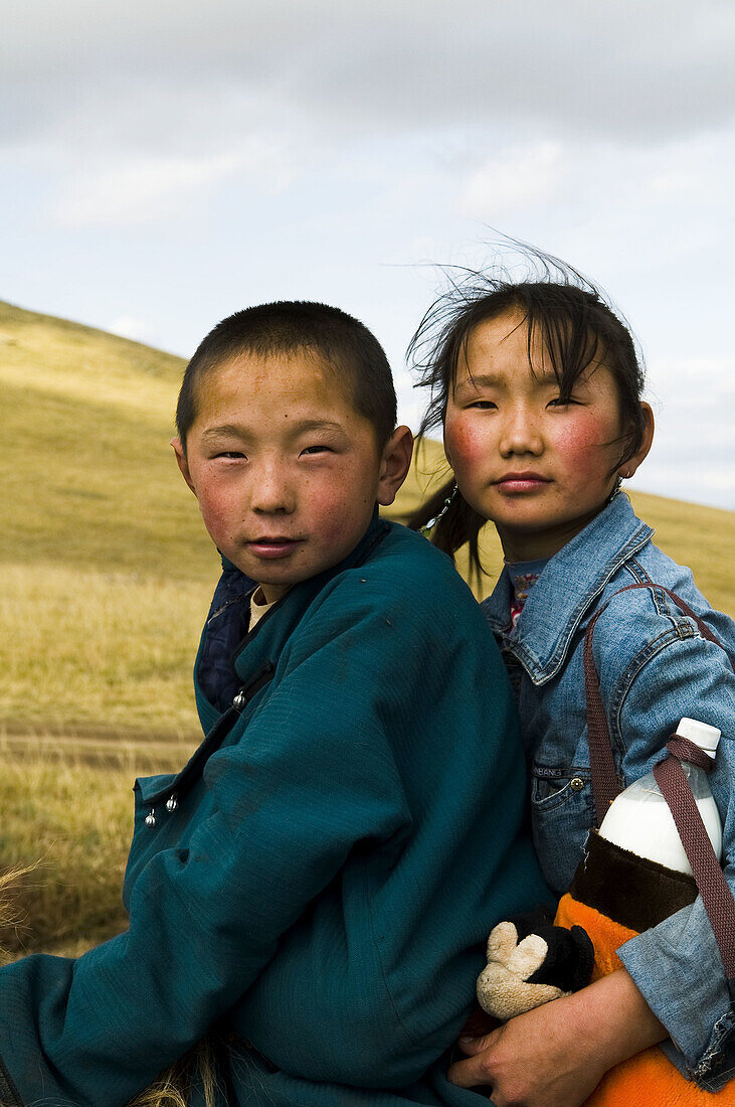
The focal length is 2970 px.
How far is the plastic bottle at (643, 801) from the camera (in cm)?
189.9
